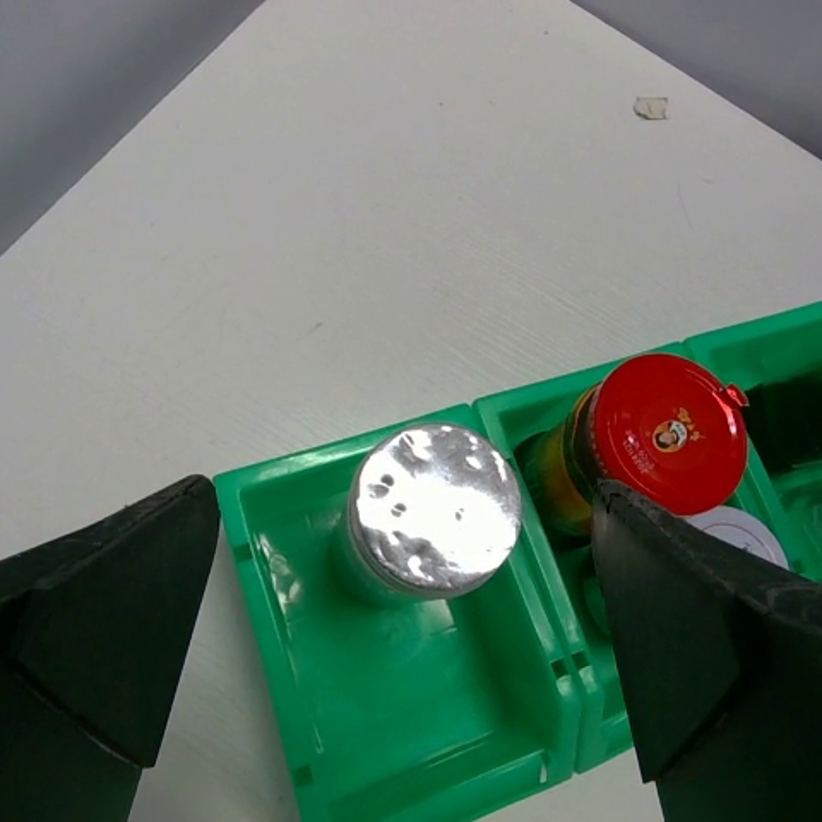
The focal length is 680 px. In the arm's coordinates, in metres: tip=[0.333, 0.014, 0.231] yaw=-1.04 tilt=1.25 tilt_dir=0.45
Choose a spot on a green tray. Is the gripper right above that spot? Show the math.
Green tray: at (451, 709)
Where the gripper would land: (360, 545)
Error right in the image ≈ 0.068 m
Error up in the image ≈ -0.056 m
Image right, in the arm's axes = (cos(yaw), sin(yaw)) = (cos(-1.04), sin(-1.04)) = (0.506, -0.862)
Image up, in the arm's axes = (-sin(yaw), cos(yaw)) = (0.862, 0.506)
Move = error right · image right + error up · image up = 0.068 · (0.506, -0.862) + (-0.056) · (0.862, 0.506) = (-0.014, -0.087) m
Goal = tip + move = (0.333, 0.014) + (-0.014, -0.087) = (0.319, -0.073) m
Length of the move = √((-0.014)² + (-0.087)²) = 0.088 m
Lined up (within 0.02 m)? 0.088 ≥ 0.02, so no
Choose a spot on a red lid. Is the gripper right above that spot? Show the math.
Red lid: at (668, 432)
Where the gripper would land: (360, 545)
Error right in the image ≈ 0.119 m
Error up in the image ≈ 0.048 m
Image right, in the arm's axes = (cos(yaw), sin(yaw)) = (cos(-1.04), sin(-1.04)) = (0.506, -0.862)
Image up, in the arm's axes = (-sin(yaw), cos(yaw)) = (0.862, 0.506)
Move = error right · image right + error up · image up = 0.119 · (0.506, -0.862) + 0.048 · (0.862, 0.506) = (0.102, -0.078) m
Goal = tip + move = (0.333, 0.014) + (0.102, -0.078) = (0.435, -0.064) m
Length of the move = √(0.102² + (-0.078)²) = 0.128 m
Lined up (within 0.02 m)? 0.128 ≥ 0.02, so no
